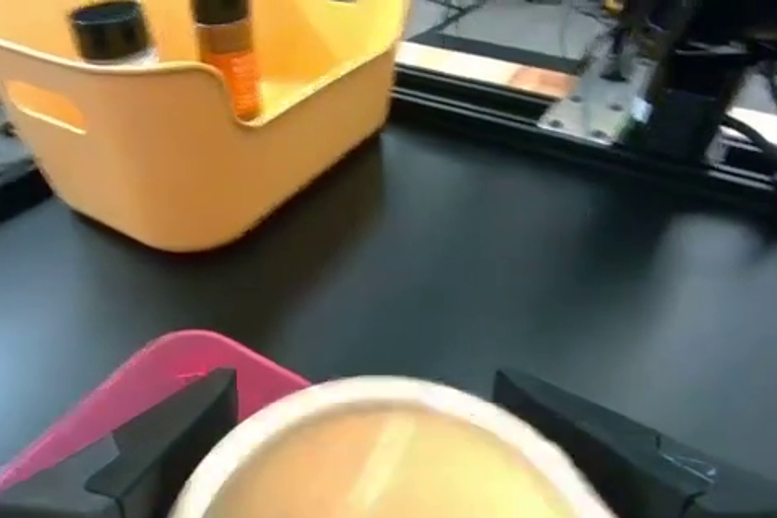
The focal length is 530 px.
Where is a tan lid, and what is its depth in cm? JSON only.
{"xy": [382, 481], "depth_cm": 8.7}
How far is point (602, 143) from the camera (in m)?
0.37
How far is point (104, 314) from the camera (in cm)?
28.4
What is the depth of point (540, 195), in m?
0.36
